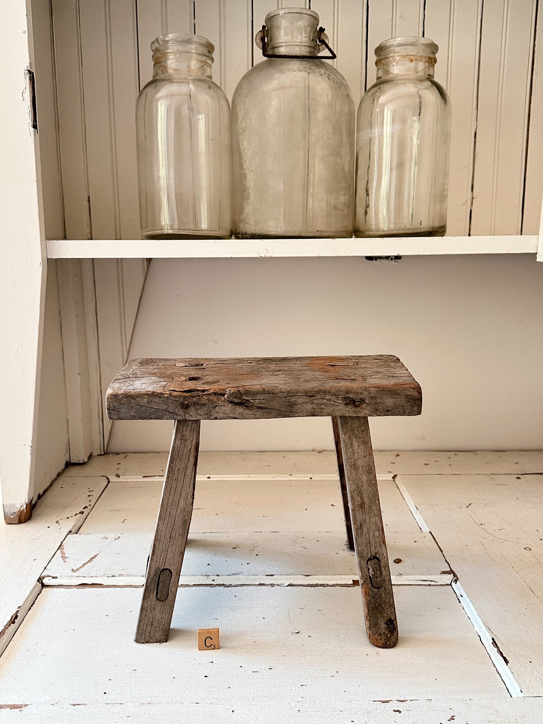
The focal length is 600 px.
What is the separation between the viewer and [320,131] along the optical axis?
969mm

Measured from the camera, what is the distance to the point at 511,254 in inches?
47.6

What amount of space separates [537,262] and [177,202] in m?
0.74

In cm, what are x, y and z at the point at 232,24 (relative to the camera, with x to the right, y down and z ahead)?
(-7, -62, 110)

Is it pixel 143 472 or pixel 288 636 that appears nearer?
pixel 288 636

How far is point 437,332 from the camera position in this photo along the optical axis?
48.6 inches

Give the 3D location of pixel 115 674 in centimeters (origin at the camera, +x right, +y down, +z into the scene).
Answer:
(-17, 33, 63)

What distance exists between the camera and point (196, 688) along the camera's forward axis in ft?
2.02

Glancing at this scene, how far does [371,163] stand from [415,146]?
73mm

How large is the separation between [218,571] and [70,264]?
0.66 metres

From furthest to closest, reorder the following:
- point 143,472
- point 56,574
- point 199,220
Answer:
point 143,472 → point 199,220 → point 56,574

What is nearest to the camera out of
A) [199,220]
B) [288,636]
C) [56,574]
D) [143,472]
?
[288,636]

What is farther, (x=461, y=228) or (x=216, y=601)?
(x=461, y=228)

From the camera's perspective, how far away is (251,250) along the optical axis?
93 cm

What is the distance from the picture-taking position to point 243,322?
123 cm

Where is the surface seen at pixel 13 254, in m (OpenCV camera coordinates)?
(-0.39, -0.16, 0.90)

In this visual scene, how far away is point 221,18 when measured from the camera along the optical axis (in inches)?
43.3

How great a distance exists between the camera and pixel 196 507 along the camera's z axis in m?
1.03

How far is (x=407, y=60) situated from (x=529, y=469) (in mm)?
790

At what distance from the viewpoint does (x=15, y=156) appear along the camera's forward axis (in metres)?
0.88

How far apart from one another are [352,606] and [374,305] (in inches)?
25.4

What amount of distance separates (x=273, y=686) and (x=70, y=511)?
0.53 metres

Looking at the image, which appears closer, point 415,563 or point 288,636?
point 288,636
